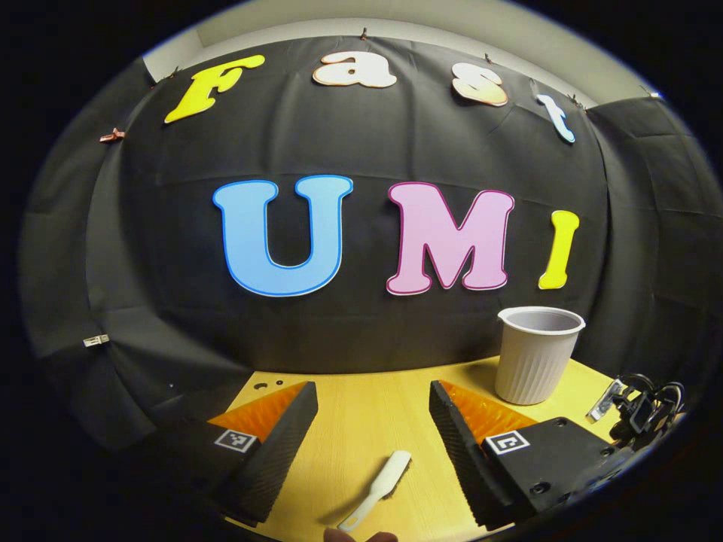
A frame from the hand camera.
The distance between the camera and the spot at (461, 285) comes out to 24 inches.
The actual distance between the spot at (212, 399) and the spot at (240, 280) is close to 18 inches.
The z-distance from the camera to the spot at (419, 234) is 22 inches.
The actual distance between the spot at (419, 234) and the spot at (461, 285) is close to 8 inches.
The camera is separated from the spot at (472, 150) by 21 inches.
